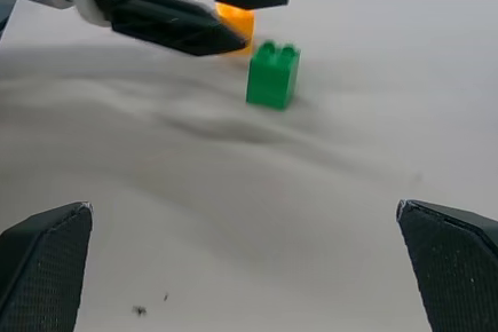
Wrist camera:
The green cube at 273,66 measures 34 mm across.
